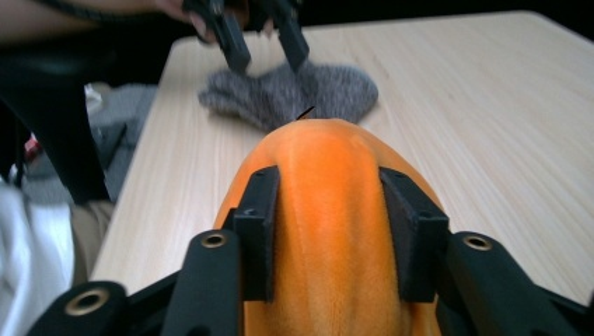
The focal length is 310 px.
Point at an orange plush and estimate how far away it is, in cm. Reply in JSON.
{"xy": [336, 298], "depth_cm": 7.4}
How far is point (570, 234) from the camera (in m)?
0.221
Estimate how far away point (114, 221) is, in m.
0.243
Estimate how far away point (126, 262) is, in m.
0.217
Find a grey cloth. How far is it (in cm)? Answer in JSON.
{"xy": [266, 100], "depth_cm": 27.9}
